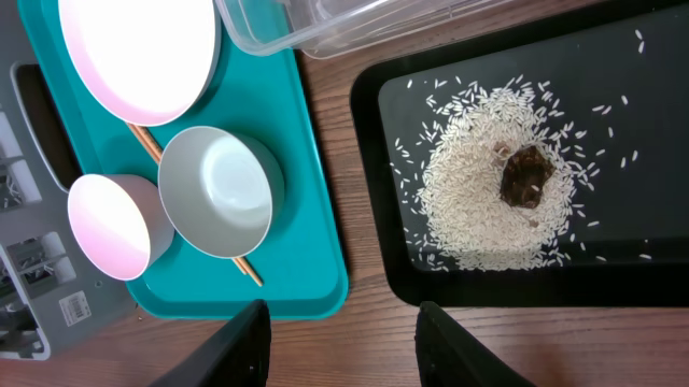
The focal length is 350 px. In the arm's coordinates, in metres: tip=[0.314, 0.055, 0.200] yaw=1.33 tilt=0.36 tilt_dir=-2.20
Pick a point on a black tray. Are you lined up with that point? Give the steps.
Black tray: pixel (632, 281)
Spot straight below the gripper: (426, 166)
Gap right in the picture ≈ 0.147 m
Gap up in the picture ≈ -0.066 m
Picture right, in the arm's axes = (cos(yaw), sin(yaw)) = (cos(1.33), sin(1.33)) = (0.238, 0.971)
Picture up, in the arm's axes = (-sin(yaw), cos(yaw)) = (-0.971, 0.238)
Move = gap right * picture right + gap up * picture up = 0.147 * (0.238, 0.971) + (-0.066) * (-0.971, 0.238) = (0.099, 0.127) m
New position = tip + move = (0.314, 0.055) + (0.099, 0.127) = (0.413, 0.182) m
Length of the move = sqrt(0.099^2 + 0.127^2) = 0.161 m
Lined up (within 0.02 m)? 0.161 >= 0.02, so no
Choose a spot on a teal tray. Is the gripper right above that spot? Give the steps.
Teal tray: pixel (192, 286)
Spot straight below the gripper: (426, 166)
Gap right in the picture ≈ -0.262 m
Gap up in the picture ≈ -0.169 m
Picture right, in the arm's axes = (cos(yaw), sin(yaw)) = (cos(1.33), sin(1.33)) = (0.238, 0.971)
Picture up, in the arm's axes = (-sin(yaw), cos(yaw)) = (-0.971, 0.238)
Move = gap right * picture right + gap up * picture up = -0.262 * (0.238, 0.971) + (-0.169) * (-0.971, 0.238) = (0.102, -0.295) m
New position = tip + move = (0.314, 0.055) + (0.102, -0.295) = (0.416, -0.240) m
Length of the move = sqrt(0.102^2 + (-0.295)^2) = 0.312 m
Lined up (within 0.02 m)? 0.312 >= 0.02, so no
